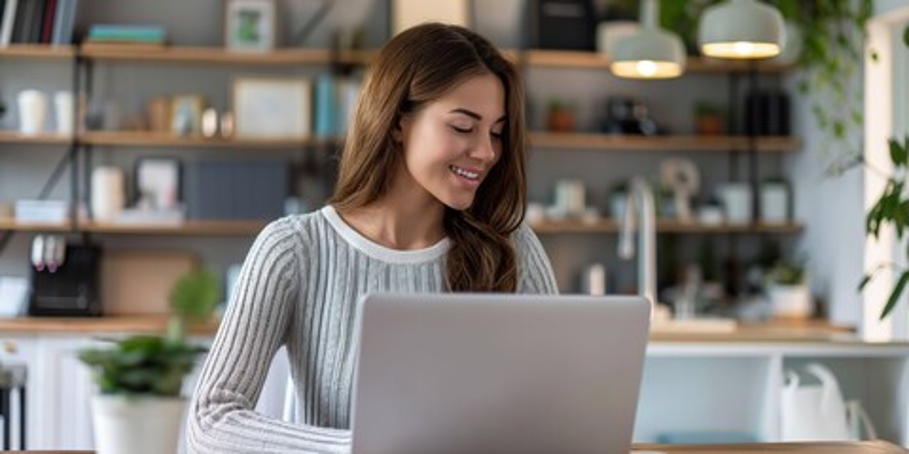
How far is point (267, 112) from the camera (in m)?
6.086
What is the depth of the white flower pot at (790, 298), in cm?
611.3
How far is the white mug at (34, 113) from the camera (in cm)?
589.5
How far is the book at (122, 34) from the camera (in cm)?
593.0
